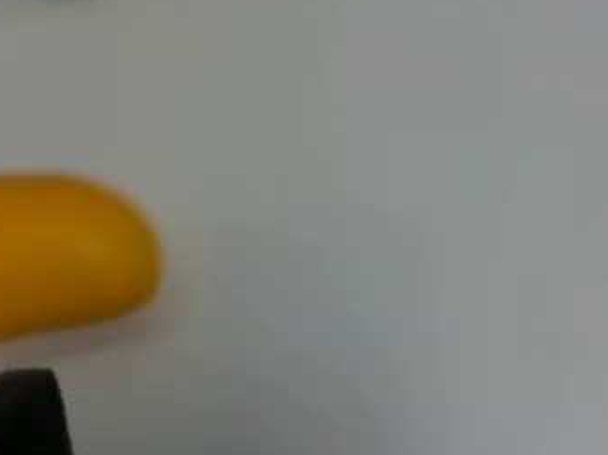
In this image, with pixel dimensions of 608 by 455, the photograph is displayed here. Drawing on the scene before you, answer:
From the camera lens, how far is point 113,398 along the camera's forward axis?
15.86 inches

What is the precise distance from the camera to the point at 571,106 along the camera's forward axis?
16.55 inches

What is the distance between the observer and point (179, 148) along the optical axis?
445 mm

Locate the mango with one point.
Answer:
[4, 254]

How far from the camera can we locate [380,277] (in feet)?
1.325

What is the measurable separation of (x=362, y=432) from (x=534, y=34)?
17.8cm

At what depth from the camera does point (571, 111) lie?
0.419 metres

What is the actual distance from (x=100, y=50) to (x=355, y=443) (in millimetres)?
210

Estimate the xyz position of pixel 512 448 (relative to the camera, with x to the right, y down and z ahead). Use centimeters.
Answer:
(7.1, 7.5, 36.9)

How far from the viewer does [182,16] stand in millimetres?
475

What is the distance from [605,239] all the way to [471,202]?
52 mm

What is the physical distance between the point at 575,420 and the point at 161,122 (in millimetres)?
206

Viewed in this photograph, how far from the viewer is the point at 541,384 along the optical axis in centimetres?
37.6

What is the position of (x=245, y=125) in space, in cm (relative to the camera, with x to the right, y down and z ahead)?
(-2.4, -4.2, 44.4)

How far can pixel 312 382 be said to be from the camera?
391 mm
